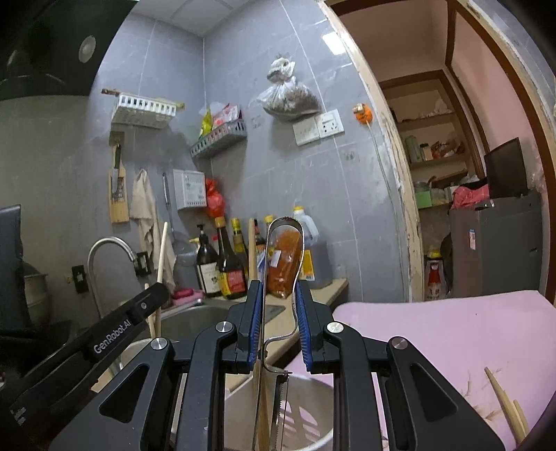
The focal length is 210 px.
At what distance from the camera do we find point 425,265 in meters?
1.35

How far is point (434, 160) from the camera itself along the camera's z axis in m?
1.35

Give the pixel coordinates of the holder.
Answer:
(306, 416)

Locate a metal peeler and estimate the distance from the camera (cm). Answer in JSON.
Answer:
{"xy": [283, 243], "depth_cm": 65.5}

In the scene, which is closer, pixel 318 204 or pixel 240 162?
pixel 318 204

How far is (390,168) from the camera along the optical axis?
0.55 metres

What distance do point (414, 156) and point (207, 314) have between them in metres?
1.89

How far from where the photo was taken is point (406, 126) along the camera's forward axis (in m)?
1.49

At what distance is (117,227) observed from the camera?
22.55 inches

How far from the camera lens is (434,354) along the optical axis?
189 mm

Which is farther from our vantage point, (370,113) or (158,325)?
(370,113)

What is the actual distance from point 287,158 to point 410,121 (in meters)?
1.51

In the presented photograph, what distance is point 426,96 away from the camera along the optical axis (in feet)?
4.31

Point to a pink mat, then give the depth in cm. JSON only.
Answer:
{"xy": [434, 333], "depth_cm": 23.0}

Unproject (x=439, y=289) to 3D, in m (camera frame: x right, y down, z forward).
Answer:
(1.182, 0.415, 1.165)

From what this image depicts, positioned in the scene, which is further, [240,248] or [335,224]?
[240,248]

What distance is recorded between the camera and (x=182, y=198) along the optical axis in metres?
0.75

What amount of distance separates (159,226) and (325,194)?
0.57 meters

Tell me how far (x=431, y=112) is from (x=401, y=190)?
160.3cm

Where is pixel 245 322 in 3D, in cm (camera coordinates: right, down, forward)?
(-1.2, 3.7, 8.0)
